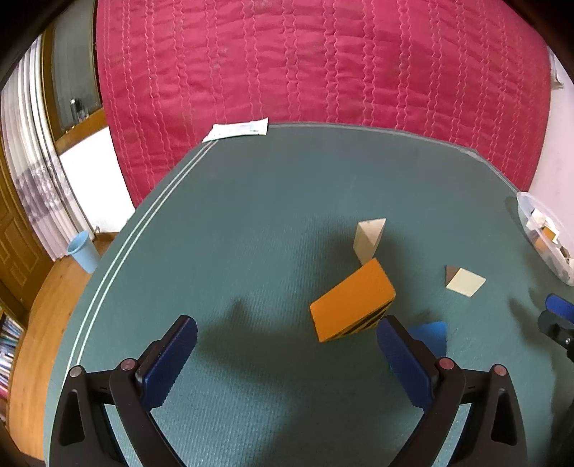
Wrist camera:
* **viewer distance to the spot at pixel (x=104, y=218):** 46.7 in.
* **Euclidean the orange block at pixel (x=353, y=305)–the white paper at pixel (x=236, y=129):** 19.0 in.
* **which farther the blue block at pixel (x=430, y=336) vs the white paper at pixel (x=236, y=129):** The white paper.
